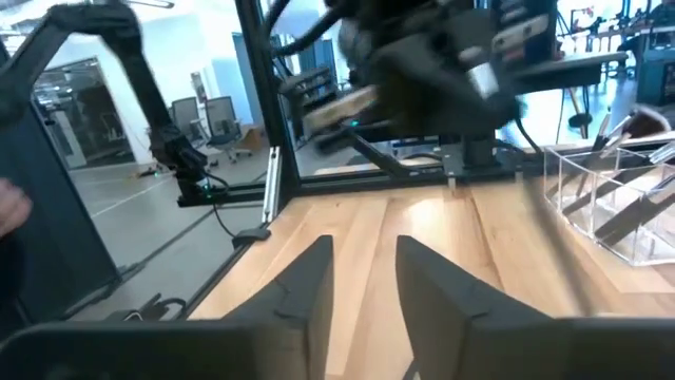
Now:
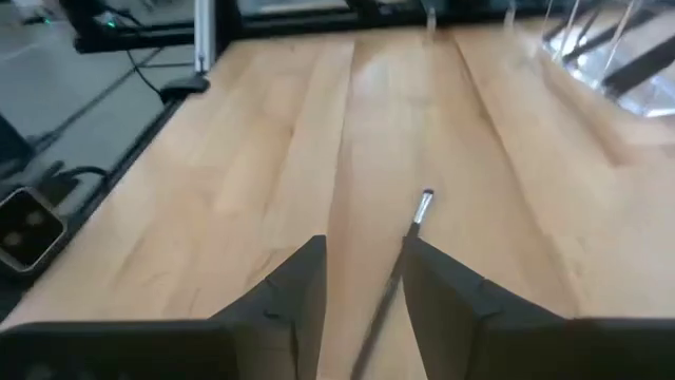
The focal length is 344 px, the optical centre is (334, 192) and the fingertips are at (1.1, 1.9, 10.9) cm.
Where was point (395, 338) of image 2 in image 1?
out of view
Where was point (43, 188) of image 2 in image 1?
[145, 313]
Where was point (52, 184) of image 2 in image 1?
[151, 310]
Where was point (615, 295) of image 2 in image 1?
out of view
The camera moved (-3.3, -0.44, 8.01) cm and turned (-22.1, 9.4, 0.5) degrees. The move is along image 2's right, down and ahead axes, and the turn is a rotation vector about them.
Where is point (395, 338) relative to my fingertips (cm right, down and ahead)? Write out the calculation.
Match in image 1: out of view, so can't triangulate
Depth by eye ≈ 17.8 cm
Right of the camera = (x - centre x) * depth / focal length = (395 - 334) * 17.8 / 344 = 3.2 cm
Down from the camera = (y - centre y) * depth / focal length = (338 - 192) * 17.8 / 344 = 7.6 cm
Offset = (right, down, depth) - fingertips = (3.2, 7.6, 17.8) - (1.1, 1.9, 10.9) = (2.1, 5.7, 6.9) cm
Is that point where the fingertips would close? no
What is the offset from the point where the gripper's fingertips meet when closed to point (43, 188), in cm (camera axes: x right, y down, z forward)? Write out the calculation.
Match in image 1: (145, 313)
Lens distortion: small
With the camera's turn undone = (145, 313) rotated by (22.1, -9.4, -0.5) degrees = (79, 183)
Disparity in x = 79 - 43 = 36 px
Pixels from centre = 79 - 334 = -255 px
Depth = (focal length * move right - pixels from centre * move ahead) / disparity = (344 * (-3.3) - (-255) * 8.01) / 36 = (-1135.2 - (-2042.55)) / 36 = 907.35 / 36 = 25.2 cm
Right of the camera ≈ -21.6 cm
Down from the camera ≈ -0.3 cm
Offset = (right, down, depth) - fingertips = (-21.6, -0.3, 25.2) - (1.1, 1.9, 10.9) = (-22.7, -2.2, 14.3) cm
Is that point where the fingertips would close? no
